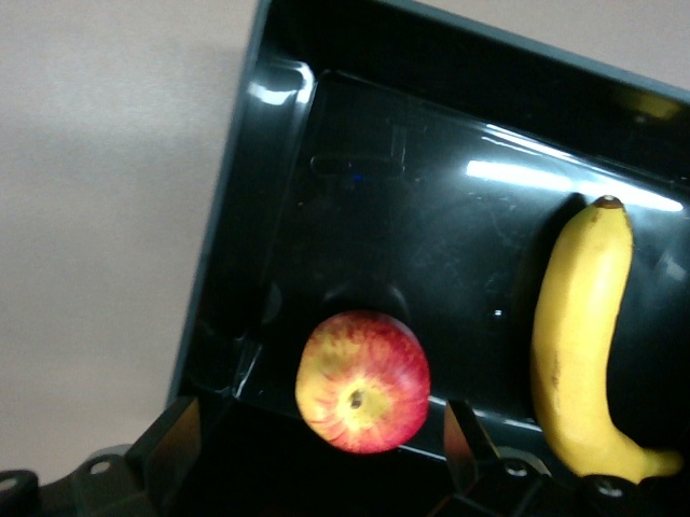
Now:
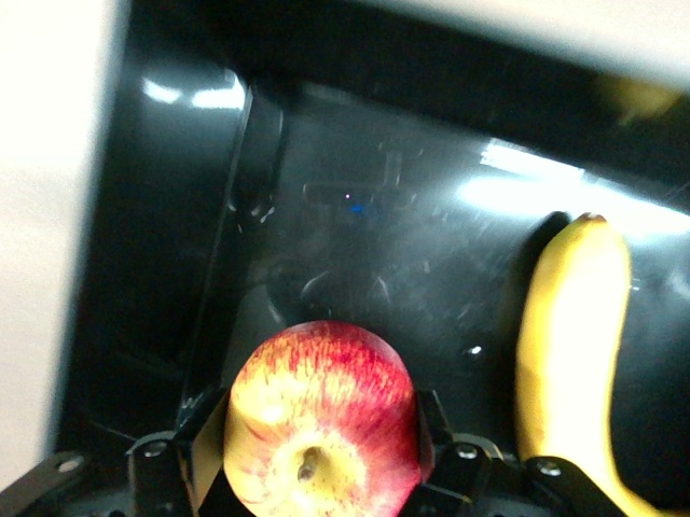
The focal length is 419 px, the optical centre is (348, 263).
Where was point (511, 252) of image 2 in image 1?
[533, 230]
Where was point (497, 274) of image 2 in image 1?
[520, 248]
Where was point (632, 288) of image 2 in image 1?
[632, 263]
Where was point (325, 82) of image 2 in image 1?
[384, 78]
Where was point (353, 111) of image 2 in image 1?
[404, 104]
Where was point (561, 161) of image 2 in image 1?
[580, 153]
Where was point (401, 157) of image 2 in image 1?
[444, 146]
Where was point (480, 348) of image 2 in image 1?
[502, 311]
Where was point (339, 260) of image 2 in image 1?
[386, 233]
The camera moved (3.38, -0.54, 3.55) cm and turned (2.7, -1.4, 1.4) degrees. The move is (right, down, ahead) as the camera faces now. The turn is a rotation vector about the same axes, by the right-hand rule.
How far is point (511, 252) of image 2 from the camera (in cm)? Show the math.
Same point in image 1: (533, 230)
Lens distortion: small
Without the rotation = (533, 230) rotated by (-2.7, 1.4, -1.4) degrees = (544, 245)
Parallax in x = 544 - 511 = 33 px
Pixels from centre = 544 - 348 = 196 px
Depth = (focal length * move right - pixels from centre * move ahead) / parallax = (419 * 3.38 - 196 * 3.55) / 33 = (1416.22 - 695.8) / 33 = 720.42 / 33 = 21.8 cm
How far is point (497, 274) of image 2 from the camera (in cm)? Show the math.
Same point in image 1: (520, 248)
Lens distortion: small
Without the rotation = (520, 248) rotated by (-2.7, 1.4, -1.4) degrees = (532, 263)
Parallax in x = 532 - 497 = 35 px
Pixels from centre = 532 - 348 = 184 px
Depth = (focal length * move right - pixels from centre * move ahead) / parallax = (419 * 3.38 - 184 * 3.55) / 35 = (1416.22 - 653.2) / 35 = 763.02 / 35 = 21.8 cm
